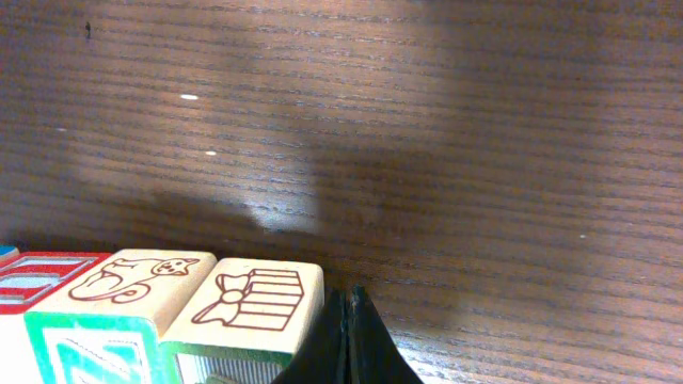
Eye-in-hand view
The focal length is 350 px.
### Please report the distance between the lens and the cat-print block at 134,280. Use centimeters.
That's 8.8 centimeters.

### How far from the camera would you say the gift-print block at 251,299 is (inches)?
Around 3.3 inches.

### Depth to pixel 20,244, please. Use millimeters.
Pixel 20,244 sits about 113 millimeters away.

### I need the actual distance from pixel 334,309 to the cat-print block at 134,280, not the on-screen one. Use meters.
It comes to 0.053 meters.

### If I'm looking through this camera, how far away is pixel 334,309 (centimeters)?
7.8 centimeters from the camera.

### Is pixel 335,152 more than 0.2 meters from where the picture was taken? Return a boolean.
False

